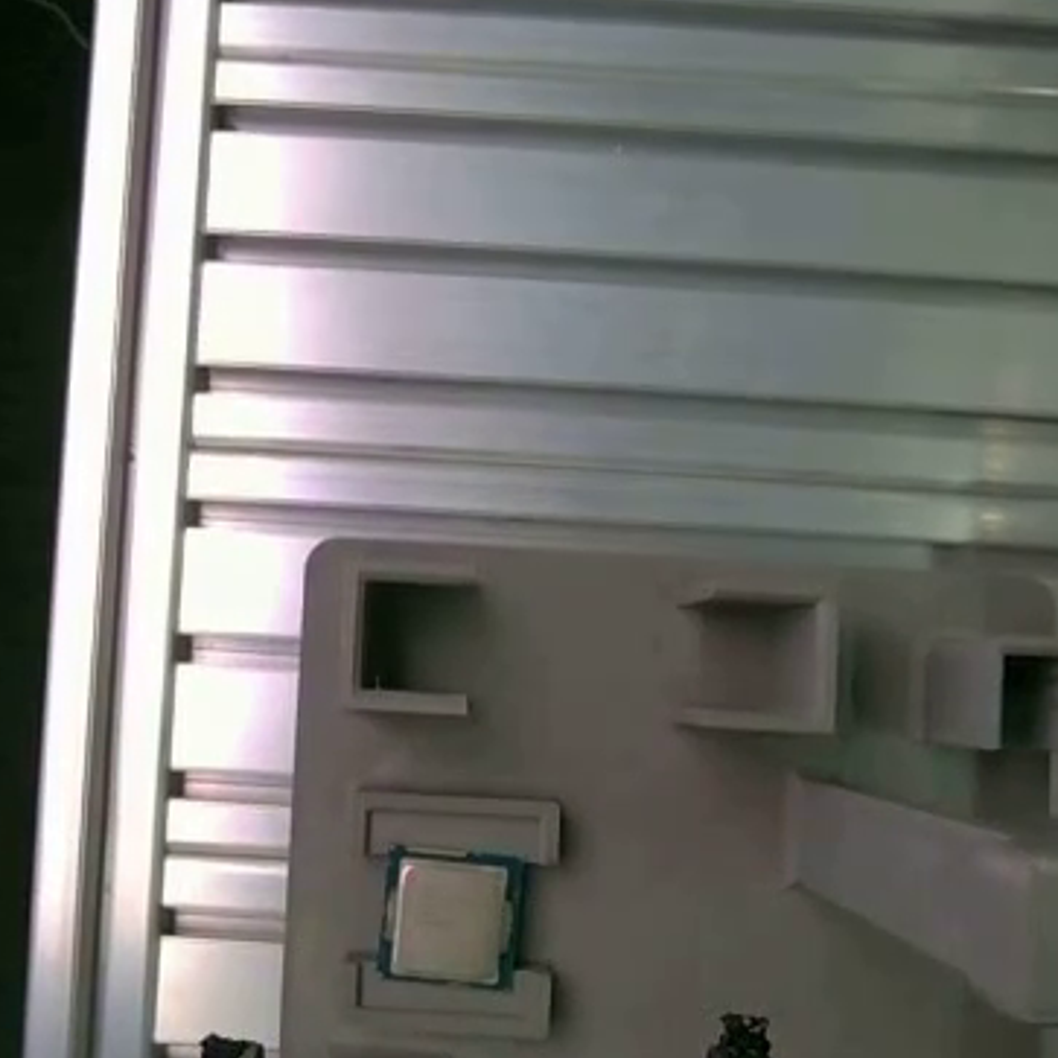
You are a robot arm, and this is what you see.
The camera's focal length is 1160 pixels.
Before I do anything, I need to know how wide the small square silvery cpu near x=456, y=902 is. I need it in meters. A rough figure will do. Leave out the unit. 0.04
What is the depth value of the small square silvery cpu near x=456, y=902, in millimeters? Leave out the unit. 316
